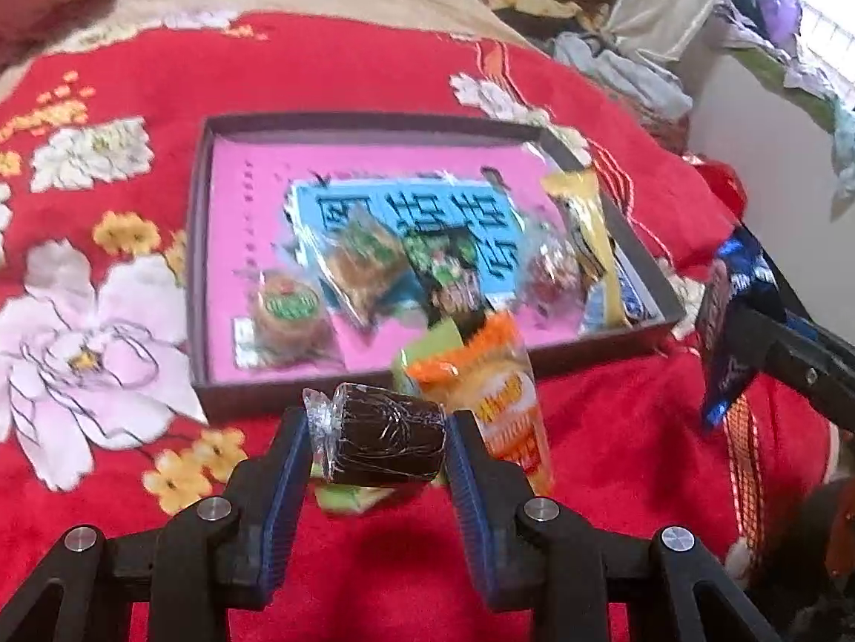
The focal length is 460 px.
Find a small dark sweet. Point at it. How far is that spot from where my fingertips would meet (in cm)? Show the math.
Where the fingertips would meet: at (382, 423), depth: about 13.1 cm
Small dark sweet: at (374, 436), depth: about 10.8 cm
Ahead = object depth - fingertip depth = 10.8 - 13.1 = -2.3 cm
Right of the fingertips: about -0.2 cm
Down from the fingertips: about -0.3 cm
Total distance = sqrt(ahead^2 + right^2 + down^2) = sqrt((-2.3)^2 + (-0.2)^2 + (-0.3)^2) = 2.3 cm
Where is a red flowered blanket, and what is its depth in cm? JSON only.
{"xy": [19, 399], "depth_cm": 16.6}
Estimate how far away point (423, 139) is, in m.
0.366
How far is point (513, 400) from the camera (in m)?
0.180
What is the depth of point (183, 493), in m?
0.165
